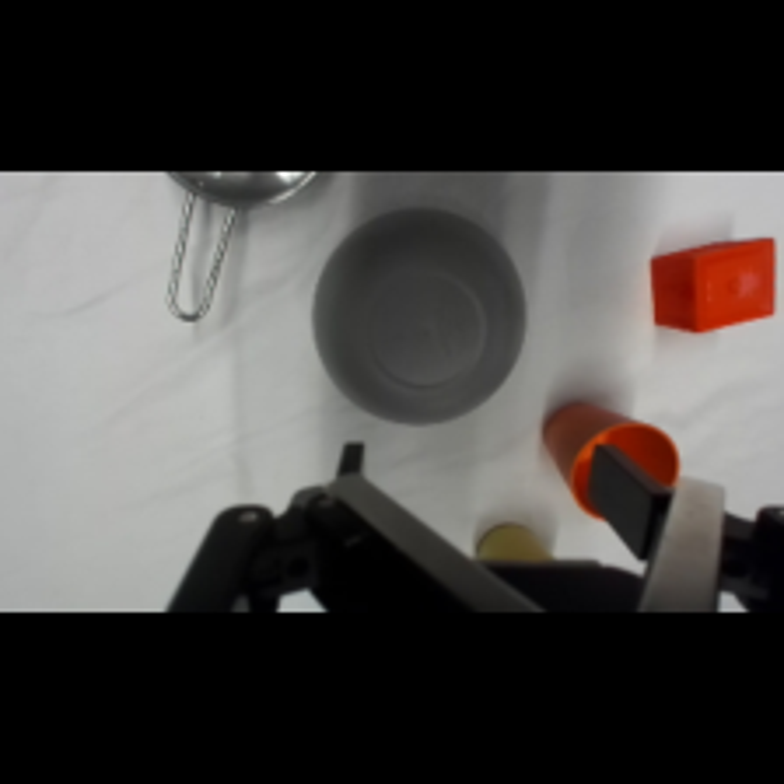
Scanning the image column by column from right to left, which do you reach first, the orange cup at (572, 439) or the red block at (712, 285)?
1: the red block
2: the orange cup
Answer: 1
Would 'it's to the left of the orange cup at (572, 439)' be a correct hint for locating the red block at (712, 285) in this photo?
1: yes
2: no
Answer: 2
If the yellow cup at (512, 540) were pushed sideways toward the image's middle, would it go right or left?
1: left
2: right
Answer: 1
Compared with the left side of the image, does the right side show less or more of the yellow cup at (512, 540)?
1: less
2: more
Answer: 2
